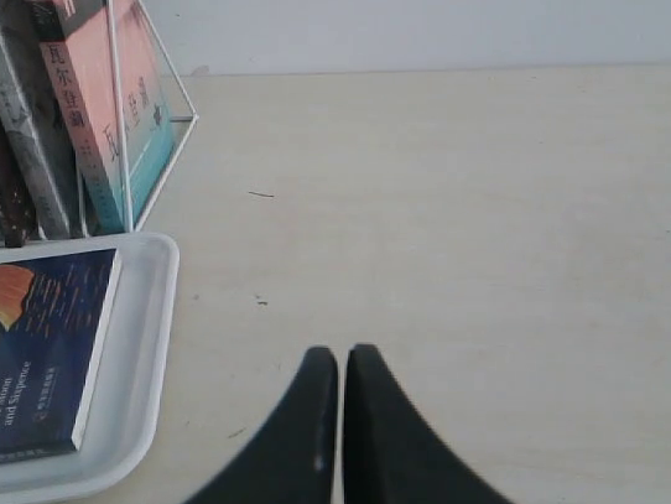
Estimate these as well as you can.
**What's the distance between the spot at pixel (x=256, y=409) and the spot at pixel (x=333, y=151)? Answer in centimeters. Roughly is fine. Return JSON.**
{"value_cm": 27}

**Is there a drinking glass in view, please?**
No, there isn't.

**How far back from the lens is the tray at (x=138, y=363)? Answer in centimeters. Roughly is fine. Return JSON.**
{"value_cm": 35}

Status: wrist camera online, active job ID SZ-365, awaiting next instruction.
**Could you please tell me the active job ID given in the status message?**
The active job ID is SZ-365.

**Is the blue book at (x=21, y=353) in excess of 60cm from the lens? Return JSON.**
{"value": false}

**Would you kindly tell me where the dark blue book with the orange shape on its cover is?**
It is lying in the white tray.

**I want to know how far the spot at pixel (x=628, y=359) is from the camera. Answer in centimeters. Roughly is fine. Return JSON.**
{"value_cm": 33}

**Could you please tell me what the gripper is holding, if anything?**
Nothing.

